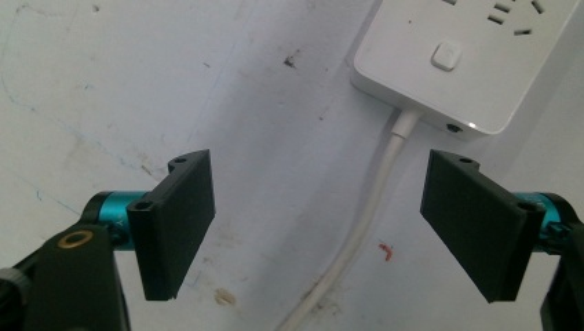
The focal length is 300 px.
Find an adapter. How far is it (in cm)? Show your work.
Pixel: (453, 54)
Endpoints: (354, 69), (540, 69)
Span in the image = 540 - 354 = 186 px
Physical span ≈ 9.0 cm
Distance = focal length × physical span / span in the image = 300 × 9.0 / 186 = 14.5 cm
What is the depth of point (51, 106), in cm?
22.9
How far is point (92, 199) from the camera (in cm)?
8.2
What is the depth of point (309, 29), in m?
0.195
